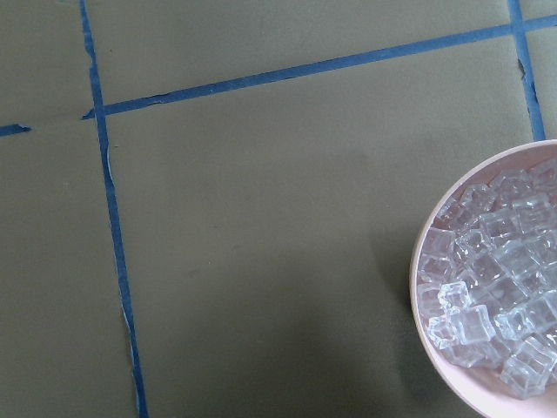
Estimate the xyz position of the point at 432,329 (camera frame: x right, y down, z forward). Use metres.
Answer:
(0.119, 0.095, 0.314)

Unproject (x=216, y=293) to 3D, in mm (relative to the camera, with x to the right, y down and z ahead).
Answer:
(-61, 83, 386)

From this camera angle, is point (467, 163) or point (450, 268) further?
point (467, 163)

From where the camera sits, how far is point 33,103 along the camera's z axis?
16.02 inches

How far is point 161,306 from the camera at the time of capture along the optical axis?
391 millimetres

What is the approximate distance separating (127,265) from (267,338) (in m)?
0.154

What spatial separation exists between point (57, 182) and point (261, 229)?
0.694 ft

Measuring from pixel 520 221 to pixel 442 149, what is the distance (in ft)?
0.312

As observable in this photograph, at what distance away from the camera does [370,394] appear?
371 millimetres

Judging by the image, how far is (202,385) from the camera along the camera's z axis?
38.5 cm

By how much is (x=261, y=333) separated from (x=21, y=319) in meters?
0.243

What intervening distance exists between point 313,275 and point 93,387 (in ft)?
0.798

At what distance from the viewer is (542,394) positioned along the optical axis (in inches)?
12.26

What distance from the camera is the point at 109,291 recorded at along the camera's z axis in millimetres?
395

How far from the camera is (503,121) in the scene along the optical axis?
368mm

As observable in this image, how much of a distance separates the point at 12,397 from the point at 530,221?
1.655ft

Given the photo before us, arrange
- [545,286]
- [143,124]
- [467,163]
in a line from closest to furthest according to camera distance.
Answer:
[545,286]
[467,163]
[143,124]

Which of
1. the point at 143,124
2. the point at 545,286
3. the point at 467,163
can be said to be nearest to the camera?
the point at 545,286

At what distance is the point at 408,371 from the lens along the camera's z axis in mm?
368

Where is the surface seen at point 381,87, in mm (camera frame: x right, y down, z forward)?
(96, -113, 378)

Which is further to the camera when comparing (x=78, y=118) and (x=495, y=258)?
(x=78, y=118)

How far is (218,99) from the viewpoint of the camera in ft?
1.283

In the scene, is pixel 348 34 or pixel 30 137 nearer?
pixel 348 34
